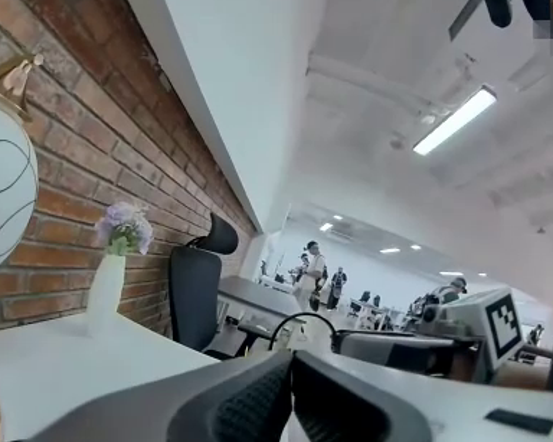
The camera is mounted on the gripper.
(1) Quick check: how far is pixel [429, 180] from pixel [388, 275] (cm)?
Solution: 225
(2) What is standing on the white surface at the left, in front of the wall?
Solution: A white vase with pale purple flowers
(3) Measure pixel [376, 189] to the black office chair at [195, 292], straight line. Answer in cm.
Solution: 318
(4) What is the depth value of the black office chair at [195, 292] (cm)?
Solution: 95
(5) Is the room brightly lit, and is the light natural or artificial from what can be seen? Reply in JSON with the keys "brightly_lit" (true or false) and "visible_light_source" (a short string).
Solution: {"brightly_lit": true, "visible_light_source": "artificial ceiling lights"}
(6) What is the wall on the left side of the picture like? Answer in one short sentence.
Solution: It has a reddish-brown brick pattern.
(7) In terms of depth, which comes first from the camera: pixel [272, 163] or pixel [388, 275]?
Solution: pixel [272, 163]
